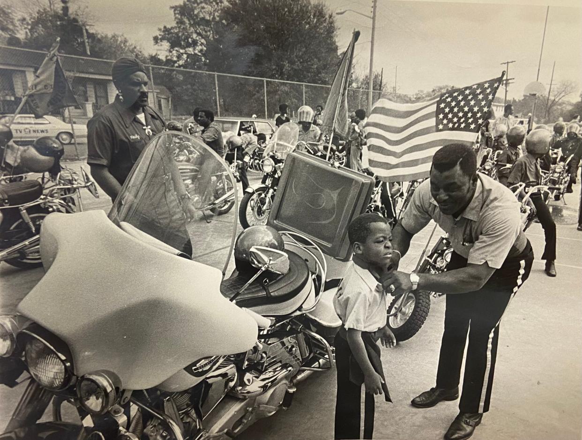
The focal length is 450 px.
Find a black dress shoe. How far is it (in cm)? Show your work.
Location: (434, 397)
Endpoints: (410, 403), (458, 391)
Size in the image = √((458 − 410)² + (403 − 391)²) = 49 px
Physical size ≈ 29.4 cm
Distance = focal length × physical size ÷ size in the image = 450 × 29.4 ÷ 49 = 270.0 cm
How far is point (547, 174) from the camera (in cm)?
268.9
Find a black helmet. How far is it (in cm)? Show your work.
Location: (43, 156)
Endpoints: (20, 163), (64, 149)
Size in the image = √((64 − 20)² + (163 − 149)²) = 46 px
Physical size ≈ 22.5 cm
Distance = focal length × physical size ÷ size in the image = 450 × 22.5 ÷ 46 = 220.1 cm
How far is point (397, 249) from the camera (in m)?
2.487
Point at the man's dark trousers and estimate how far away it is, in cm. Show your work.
Location: (480, 331)
Endpoints: (459, 410), (527, 242)
Size in the image = √((527 − 459)² + (410 − 242)²) = 181 px
Physical size ≈ 107.6 cm
Distance = focal length × physical size ÷ size in the image = 450 × 107.6 ÷ 181 = 267.5 cm
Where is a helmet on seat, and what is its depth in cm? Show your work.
Location: (255, 240)
Endpoints: (235, 255), (276, 230)
Size in the image = √((276 − 235)² + (255 − 230)²) = 48 px
Physical size ≈ 26.1 cm
Distance = focal length × physical size ÷ size in the image = 450 × 26.1 ÷ 48 = 244.7 cm
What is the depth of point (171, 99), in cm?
231.7
